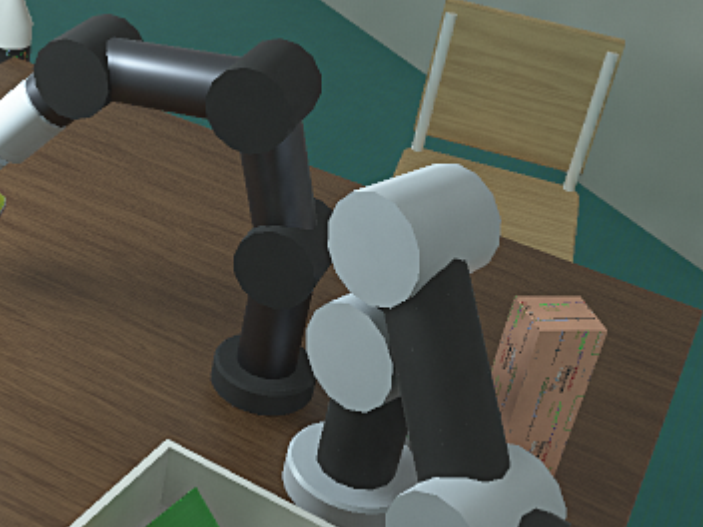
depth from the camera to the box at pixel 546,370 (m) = 1.30
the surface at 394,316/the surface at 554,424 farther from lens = surface at 554,424
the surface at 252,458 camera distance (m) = 1.33
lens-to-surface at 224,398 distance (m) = 1.40
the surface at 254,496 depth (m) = 1.17
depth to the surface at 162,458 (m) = 1.19
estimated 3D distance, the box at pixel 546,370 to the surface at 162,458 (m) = 0.40
